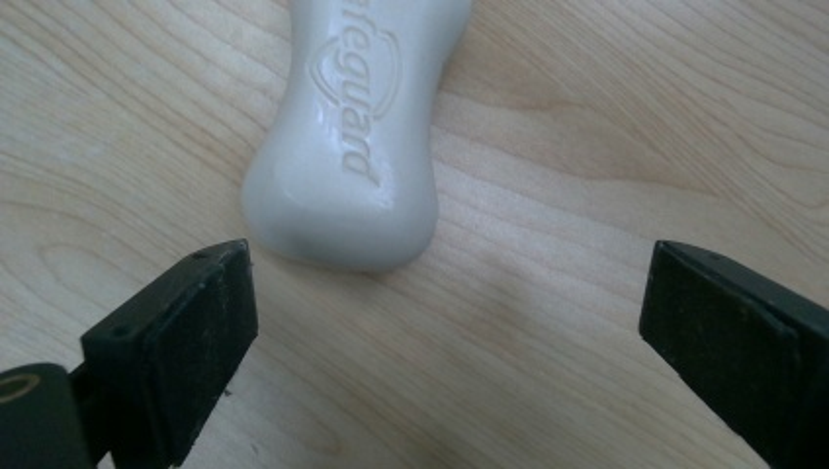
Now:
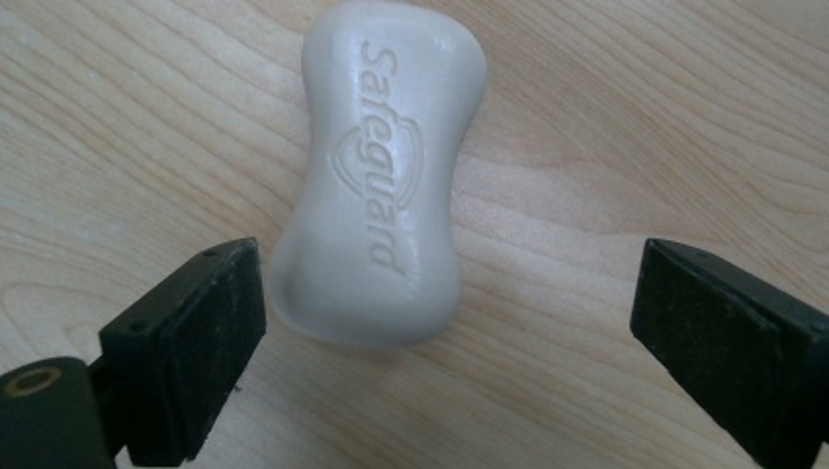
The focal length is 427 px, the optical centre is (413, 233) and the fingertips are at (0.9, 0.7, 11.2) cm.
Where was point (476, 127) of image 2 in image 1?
[461, 68]
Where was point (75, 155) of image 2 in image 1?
[59, 77]
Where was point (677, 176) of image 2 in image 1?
[666, 125]
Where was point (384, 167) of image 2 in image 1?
[361, 77]
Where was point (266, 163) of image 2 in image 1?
[250, 92]
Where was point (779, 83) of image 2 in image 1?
[770, 37]
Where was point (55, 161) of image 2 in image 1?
[40, 82]
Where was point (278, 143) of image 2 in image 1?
[262, 74]
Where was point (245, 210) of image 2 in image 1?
[226, 138]
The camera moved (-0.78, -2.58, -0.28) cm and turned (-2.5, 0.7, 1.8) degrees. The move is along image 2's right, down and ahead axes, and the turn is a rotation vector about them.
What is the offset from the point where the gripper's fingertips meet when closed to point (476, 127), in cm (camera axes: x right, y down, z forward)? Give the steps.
In image 1: (461, 68)
Lens distortion: small
Without the rotation = (461, 68) rotated by (2.5, -0.7, -1.8) degrees = (451, 45)
Disparity in y = 45 - 127 = -82 px
Pixels from centre = 45 - 233 = -188 px
Depth = (focal length * move down - pixels from centre * move ahead) / disparity = (427 * (-2.58) - (-188) * (-0.28)) / (-82) = (-1101.66 - 52.64) / (-82) = -1154.3 / (-82) = 14.1 cm
Right of the camera = (x - centre x) * depth / focal length = (476 - 413) * 14.1 / 427 = 2.1 cm
Down from the camera = (y - centre y) * depth / focal length = (127 - 233) * 14.1 / 427 = -3.5 cm
From the fingertips = (right, down, depth) - fingertips = (2.1, -3.5, 14.1) - (0.9, 0.7, 11.2) = (1.2, -4.2, 2.9) cm
Between the fingers? no
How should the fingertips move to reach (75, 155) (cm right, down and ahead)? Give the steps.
In image 1: (59, 77)
Lens distortion: small
Without the rotation = (59, 77) rotated by (2.5, -0.7, -1.8) degrees = (39, 65)
Disparity in y = 65 - 155 = -90 px
Pixels from centre = 65 - 233 = -168 px
Depth = (focal length * move down - pixels from centre * move ahead) / disparity = (427 * (-2.58) - (-168) * (-0.28)) / (-90) = (-1101.66 - 47.04) / (-90) = -1148.7 / (-90) = 12.8 cm
Right of the camera ~ -10.3 cm
Down from the camera ~ -2.4 cm
From the fingertips = (right, down, depth) - fingertips = (-10.3, -2.4, 12.8) - (0.9, 0.7, 11.2) = (-11.2, -3.1, 1.6) cm
Between the fingers? no
